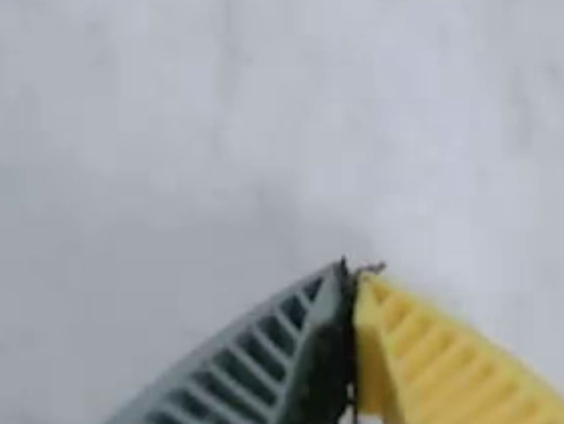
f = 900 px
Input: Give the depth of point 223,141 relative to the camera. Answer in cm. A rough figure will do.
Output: 15
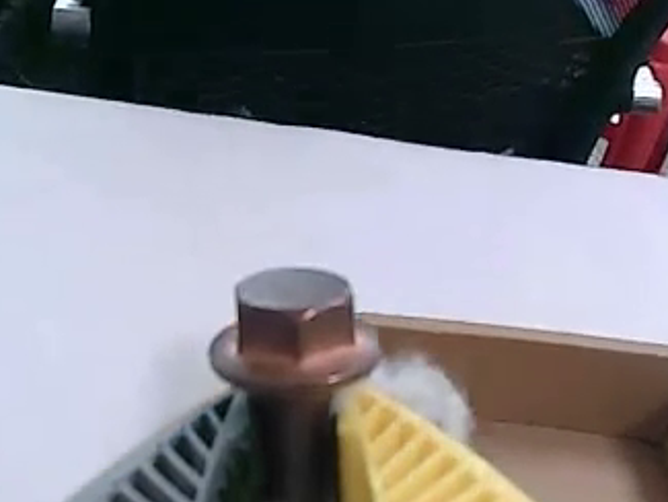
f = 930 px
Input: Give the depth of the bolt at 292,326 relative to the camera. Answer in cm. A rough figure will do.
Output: 11
